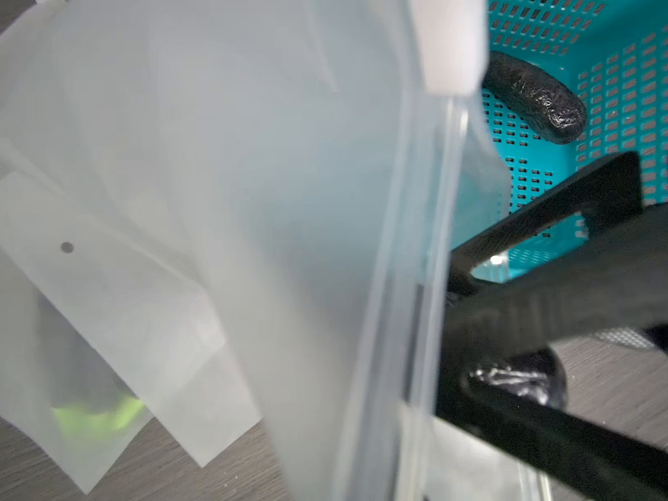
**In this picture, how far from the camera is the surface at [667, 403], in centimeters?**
26.6 cm

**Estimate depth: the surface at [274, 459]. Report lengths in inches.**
10.7 in

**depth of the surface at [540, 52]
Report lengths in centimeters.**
26.6 cm

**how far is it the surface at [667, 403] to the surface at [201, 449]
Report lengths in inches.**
18.7 in

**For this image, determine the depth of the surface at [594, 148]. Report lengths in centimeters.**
24.7 cm

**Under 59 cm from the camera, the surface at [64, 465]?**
yes

